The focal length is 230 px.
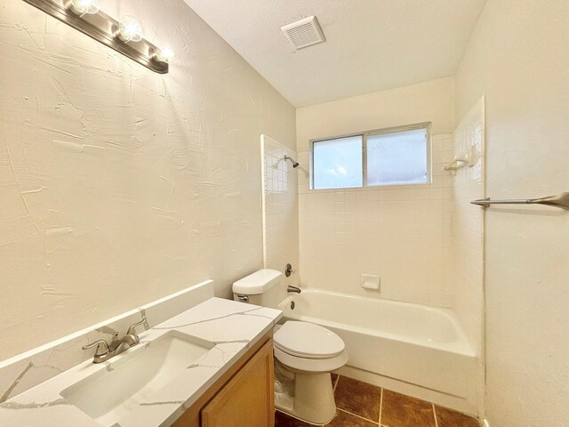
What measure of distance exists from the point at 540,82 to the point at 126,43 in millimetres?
1583

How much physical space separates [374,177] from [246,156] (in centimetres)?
139

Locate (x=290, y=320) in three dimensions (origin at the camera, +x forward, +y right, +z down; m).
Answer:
(1.85, 0.05, 0.87)

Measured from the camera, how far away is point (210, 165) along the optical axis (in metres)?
1.37

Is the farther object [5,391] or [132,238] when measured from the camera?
[132,238]

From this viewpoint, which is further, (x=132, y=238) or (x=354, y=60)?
(x=354, y=60)

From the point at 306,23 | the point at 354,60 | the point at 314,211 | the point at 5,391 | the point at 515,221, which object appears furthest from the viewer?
the point at 314,211

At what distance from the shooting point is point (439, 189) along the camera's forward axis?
6.78ft

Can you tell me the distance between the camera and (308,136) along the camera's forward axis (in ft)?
8.39

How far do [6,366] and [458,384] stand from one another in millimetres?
2182

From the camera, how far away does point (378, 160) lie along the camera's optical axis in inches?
93.4

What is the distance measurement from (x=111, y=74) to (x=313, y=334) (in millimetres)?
1790

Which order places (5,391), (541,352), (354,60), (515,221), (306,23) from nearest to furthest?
(5,391)
(541,352)
(515,221)
(306,23)
(354,60)

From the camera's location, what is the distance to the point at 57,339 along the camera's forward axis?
0.75 metres

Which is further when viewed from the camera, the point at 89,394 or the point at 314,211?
the point at 314,211

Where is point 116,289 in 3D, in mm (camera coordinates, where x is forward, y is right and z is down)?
(914, -675, 304)

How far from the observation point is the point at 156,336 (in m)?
0.94

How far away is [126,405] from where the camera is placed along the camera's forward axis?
786 mm

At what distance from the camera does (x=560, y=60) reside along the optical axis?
0.72 meters

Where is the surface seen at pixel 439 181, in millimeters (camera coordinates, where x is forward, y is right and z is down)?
(2068, 1406, -294)

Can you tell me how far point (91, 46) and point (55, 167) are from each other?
18.7 inches

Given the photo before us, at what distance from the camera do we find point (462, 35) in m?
1.50

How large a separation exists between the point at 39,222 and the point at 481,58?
2.26 m
